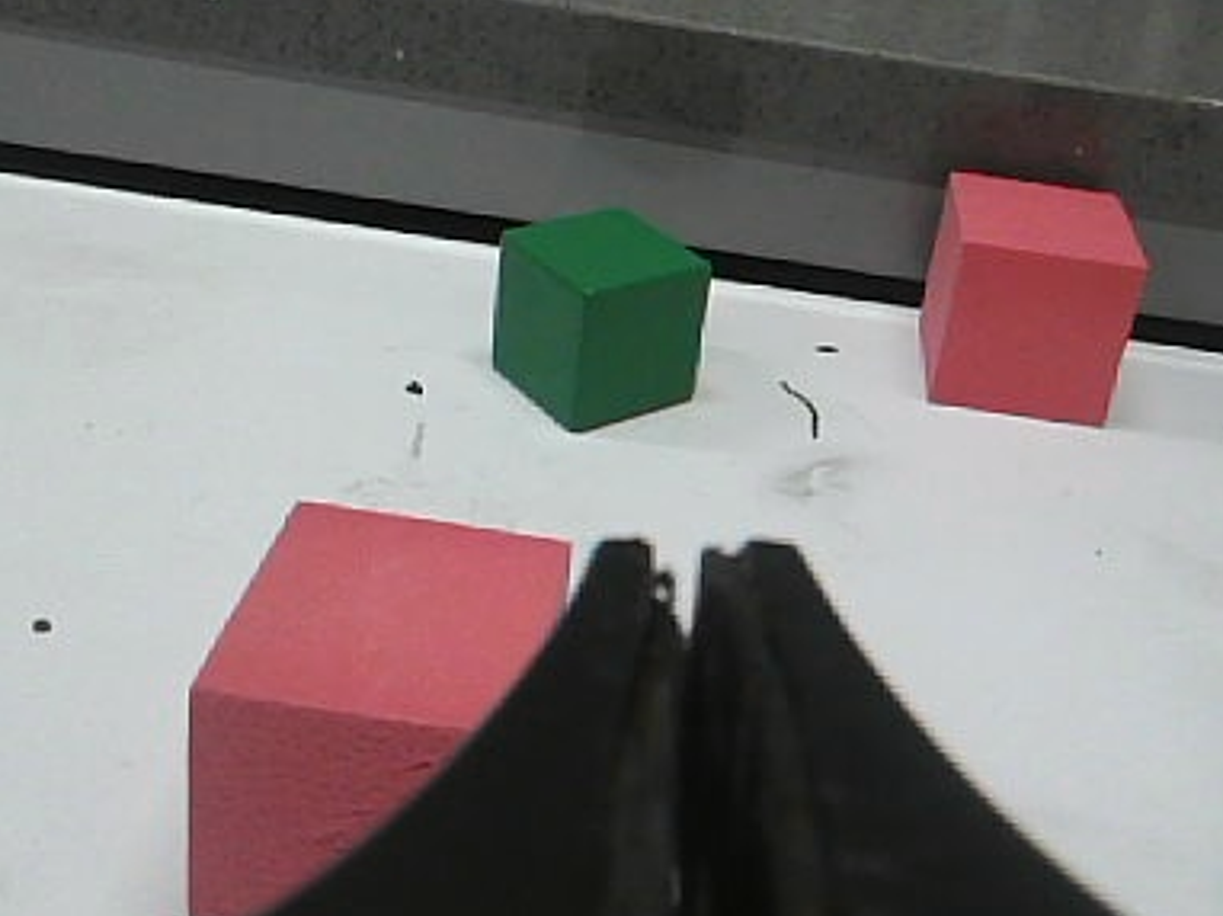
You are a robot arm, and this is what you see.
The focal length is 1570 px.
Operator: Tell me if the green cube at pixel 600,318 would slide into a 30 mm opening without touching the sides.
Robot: No.
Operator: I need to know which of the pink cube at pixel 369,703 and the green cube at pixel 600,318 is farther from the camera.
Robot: The green cube.
